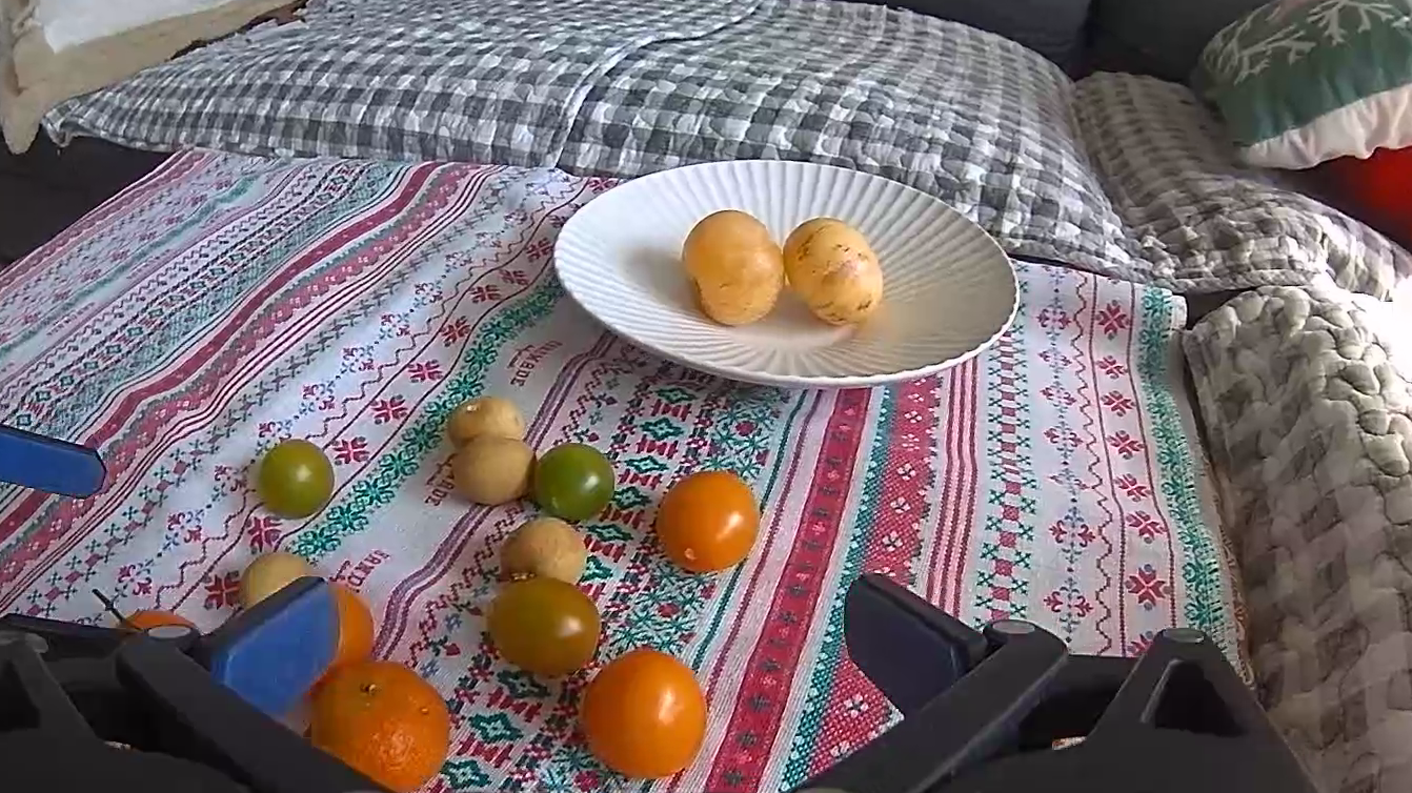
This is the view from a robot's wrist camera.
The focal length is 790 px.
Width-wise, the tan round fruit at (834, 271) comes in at 5.0 centimetres.
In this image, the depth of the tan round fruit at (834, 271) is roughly 32.2 centimetres.
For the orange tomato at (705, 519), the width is 3.3 centimetres.
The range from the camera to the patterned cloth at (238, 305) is 40.4 centimetres.
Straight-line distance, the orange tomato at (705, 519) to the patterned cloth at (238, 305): 29.9 centimetres.
